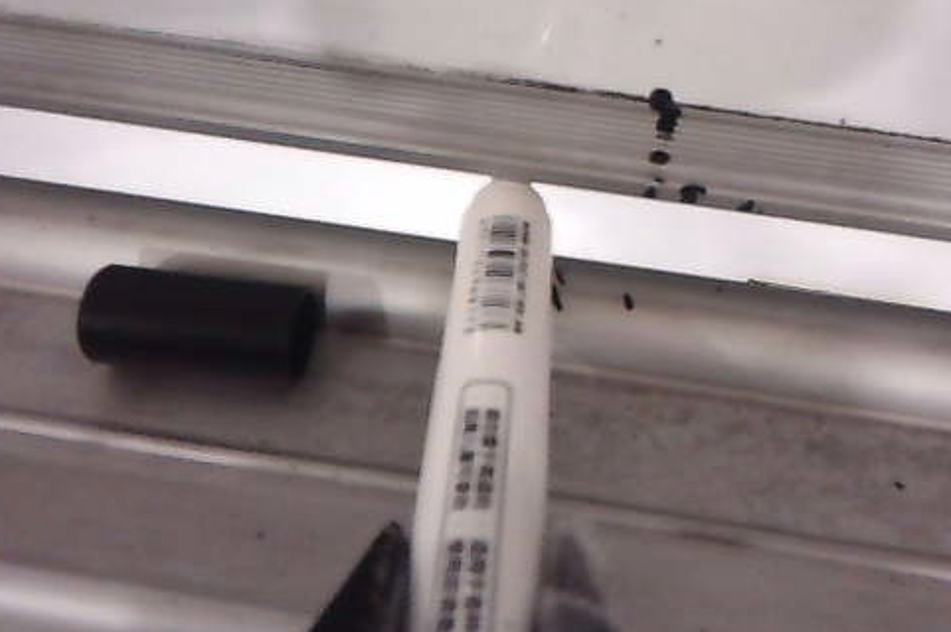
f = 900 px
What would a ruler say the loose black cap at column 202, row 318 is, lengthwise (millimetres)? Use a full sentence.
The object referred to as the loose black cap at column 202, row 318 is roughly 35 millimetres long.
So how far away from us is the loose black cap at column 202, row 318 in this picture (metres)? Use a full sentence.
The distance from the camera to the loose black cap at column 202, row 318 is 0.135 metres.
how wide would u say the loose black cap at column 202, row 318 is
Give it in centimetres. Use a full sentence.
Measured across, the loose black cap at column 202, row 318 comes to 1.4 centimetres.
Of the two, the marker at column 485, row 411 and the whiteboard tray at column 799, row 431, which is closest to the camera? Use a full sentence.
Of the marker at column 485, row 411 and the whiteboard tray at column 799, row 431, the lower depth value goes to the marker.
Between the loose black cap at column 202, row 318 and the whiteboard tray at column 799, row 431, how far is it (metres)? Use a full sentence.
distance from the whiteboard tray at column 799, row 431 to the loose black cap at column 202, row 318 is roughly 0.092 metres
